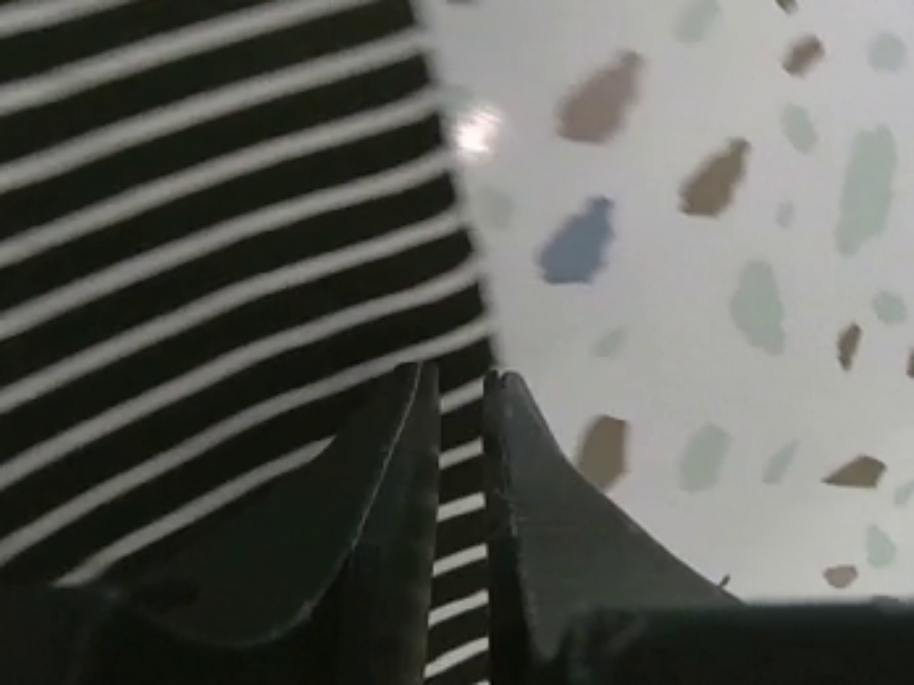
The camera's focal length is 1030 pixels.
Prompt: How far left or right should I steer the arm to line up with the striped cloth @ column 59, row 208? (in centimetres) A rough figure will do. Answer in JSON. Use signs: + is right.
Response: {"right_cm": -6}

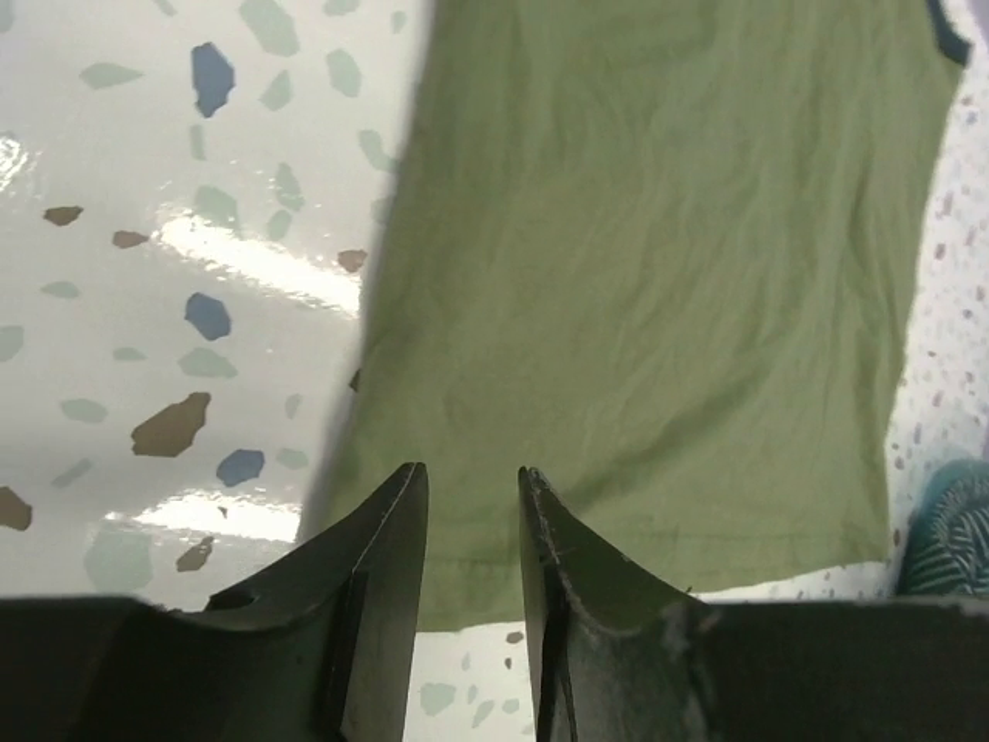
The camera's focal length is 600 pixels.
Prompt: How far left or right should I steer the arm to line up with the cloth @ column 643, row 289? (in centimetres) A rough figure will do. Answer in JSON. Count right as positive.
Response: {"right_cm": 8}

